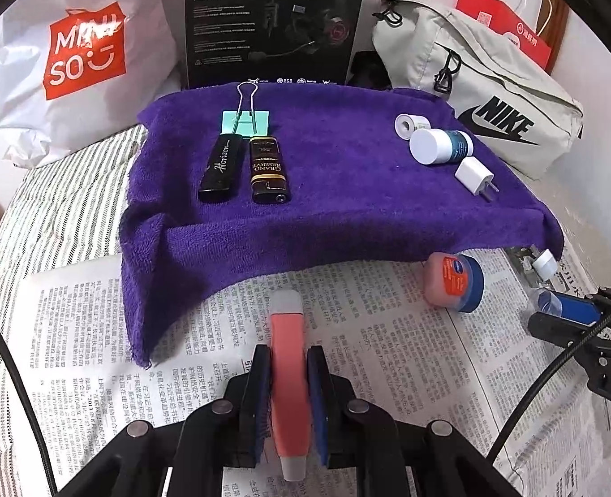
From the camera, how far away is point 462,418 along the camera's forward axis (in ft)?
0.351

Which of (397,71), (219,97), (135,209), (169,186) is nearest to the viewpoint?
(135,209)

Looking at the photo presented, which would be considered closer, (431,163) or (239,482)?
(239,482)

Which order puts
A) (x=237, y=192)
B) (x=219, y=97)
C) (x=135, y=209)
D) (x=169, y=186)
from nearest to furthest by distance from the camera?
(x=135, y=209) → (x=169, y=186) → (x=237, y=192) → (x=219, y=97)

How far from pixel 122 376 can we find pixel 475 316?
8.12 inches

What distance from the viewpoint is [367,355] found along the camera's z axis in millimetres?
127

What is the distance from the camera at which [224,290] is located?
0.139 metres

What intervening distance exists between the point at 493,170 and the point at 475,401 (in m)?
0.240

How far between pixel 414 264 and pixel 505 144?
31.5 centimetres

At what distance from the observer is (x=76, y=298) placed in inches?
4.57

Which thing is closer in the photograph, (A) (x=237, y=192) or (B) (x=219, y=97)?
(A) (x=237, y=192)

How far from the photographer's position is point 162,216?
115mm

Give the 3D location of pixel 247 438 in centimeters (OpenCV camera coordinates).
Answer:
(-1.6, 5.3, 6.3)

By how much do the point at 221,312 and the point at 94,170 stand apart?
0.202 meters

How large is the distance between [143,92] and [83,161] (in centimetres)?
9.6

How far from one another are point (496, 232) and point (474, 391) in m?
0.122

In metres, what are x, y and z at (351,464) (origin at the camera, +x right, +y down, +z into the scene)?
(0.014, 0.060, 0.059)

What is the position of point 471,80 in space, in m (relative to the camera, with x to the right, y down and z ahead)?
(0.218, -0.227, 0.261)

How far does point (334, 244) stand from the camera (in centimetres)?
14.2

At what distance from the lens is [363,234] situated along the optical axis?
0.463ft

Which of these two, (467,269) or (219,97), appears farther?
(219,97)

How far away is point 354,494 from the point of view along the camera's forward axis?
0.081 m

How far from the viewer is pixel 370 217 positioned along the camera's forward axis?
0.136 metres
